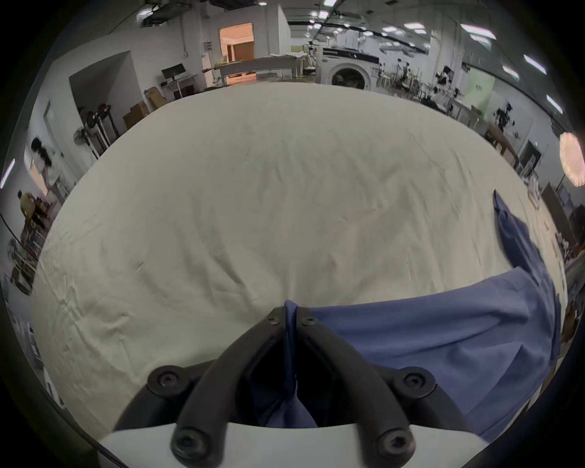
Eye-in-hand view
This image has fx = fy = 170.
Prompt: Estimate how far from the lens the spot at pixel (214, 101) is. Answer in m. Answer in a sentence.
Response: The camera sees the spot at pixel (214, 101) at a depth of 0.406 meters.

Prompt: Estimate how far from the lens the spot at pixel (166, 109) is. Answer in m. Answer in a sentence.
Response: The camera sees the spot at pixel (166, 109) at a depth of 0.496 meters.

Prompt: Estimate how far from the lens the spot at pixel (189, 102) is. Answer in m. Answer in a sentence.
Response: The camera sees the spot at pixel (189, 102) at a depth of 0.482 meters.

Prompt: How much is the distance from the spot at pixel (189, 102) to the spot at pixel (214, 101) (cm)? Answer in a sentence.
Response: Going straight from the spot at pixel (189, 102) to the spot at pixel (214, 101) covers 22.4 centimeters.

